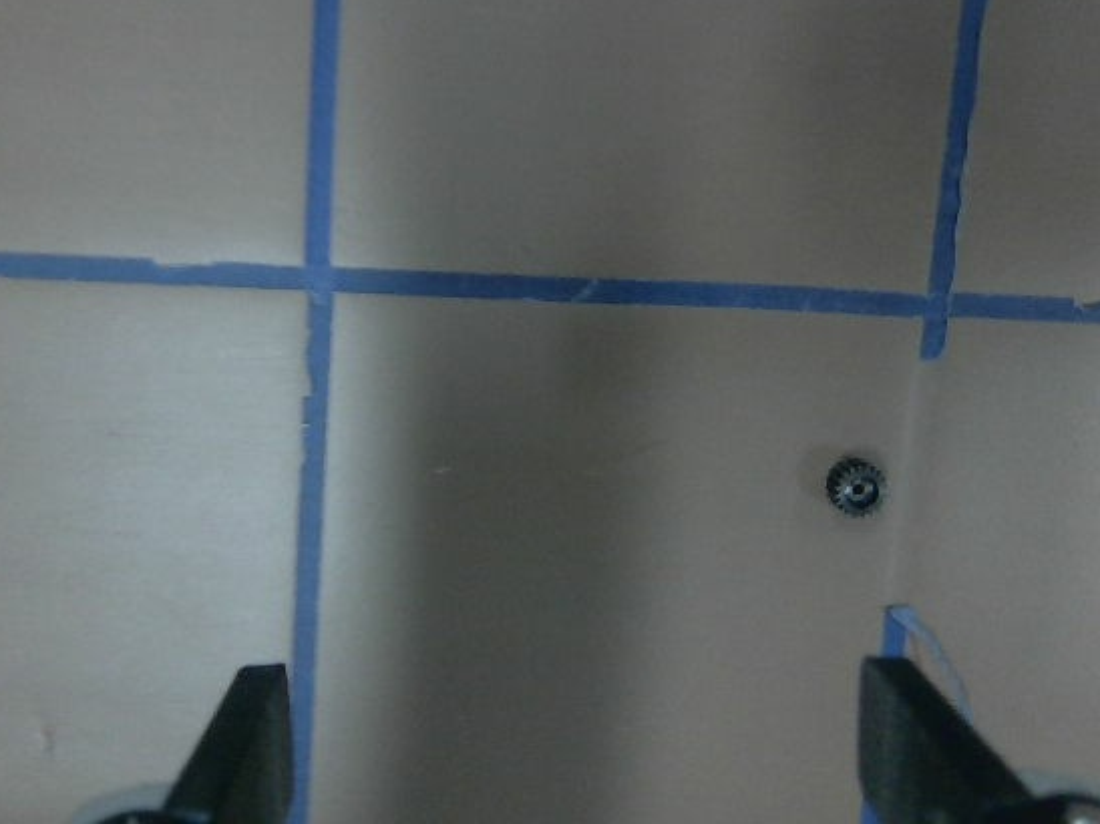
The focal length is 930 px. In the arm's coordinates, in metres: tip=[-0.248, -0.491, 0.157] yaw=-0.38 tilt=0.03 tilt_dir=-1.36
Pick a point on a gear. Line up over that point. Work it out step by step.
Gear: at (855, 483)
Going straight down, the gripper lands at: (522, 442)
Offset right in the picture ≈ 0.120 m
Offset up in the picture ≈ -0.017 m
Picture right, in the arm's axes = (cos(yaw), sin(yaw)) = (cos(-0.38), sin(-0.38)) = (0.929, -0.371)
Picture up, in the arm's axes = (-sin(yaw), cos(yaw)) = (0.371, 0.929)
Move = offset right × picture right + offset up × picture up = 0.120 × (0.929, -0.371) + (-0.017) × (0.371, 0.929) = (0.105, -0.060) m
Goal = tip + move = (-0.248, -0.491) + (0.105, -0.060) = (-0.143, -0.551) m
Length of the move = √(0.105² + (-0.060)²) = 0.121 m
Already lined up (within 0.02 m)? 0.121 ≥ 0.02, so no
